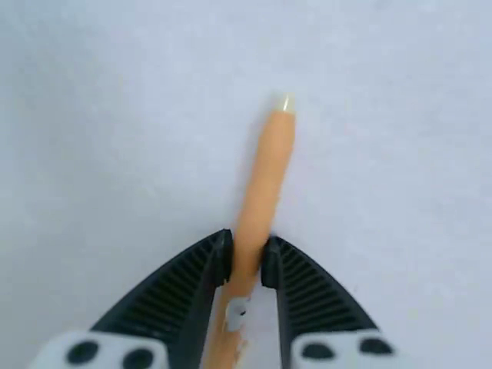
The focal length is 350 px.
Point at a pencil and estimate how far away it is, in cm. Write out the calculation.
Position in the image: (275, 142)
Opposite edges: (236, 229), (267, 237)
Apparent size = √((267 - 236)² + (237 - 229)²) = 32 px
Real size ≈ 1.2 cm
Distance from the camera = focal length × real size / apparent size = 350 × 1.2 / 32 = 13.1 cm
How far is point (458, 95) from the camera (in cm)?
12.7
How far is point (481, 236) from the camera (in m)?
0.14
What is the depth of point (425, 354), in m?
0.15
